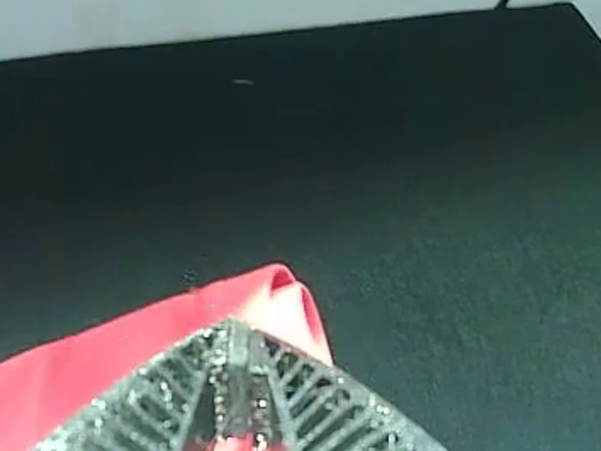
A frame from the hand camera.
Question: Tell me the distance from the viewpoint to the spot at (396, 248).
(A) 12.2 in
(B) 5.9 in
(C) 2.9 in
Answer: (A)

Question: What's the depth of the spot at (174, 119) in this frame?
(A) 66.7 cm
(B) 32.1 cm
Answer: (B)

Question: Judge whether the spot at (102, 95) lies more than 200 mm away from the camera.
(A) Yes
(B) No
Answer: (A)

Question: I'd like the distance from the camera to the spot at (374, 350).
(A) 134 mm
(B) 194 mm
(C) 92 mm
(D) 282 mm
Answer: (D)

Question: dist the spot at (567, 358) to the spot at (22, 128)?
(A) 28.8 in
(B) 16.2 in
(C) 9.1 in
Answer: (C)

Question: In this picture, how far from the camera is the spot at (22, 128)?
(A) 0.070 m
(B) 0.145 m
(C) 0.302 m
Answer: (C)

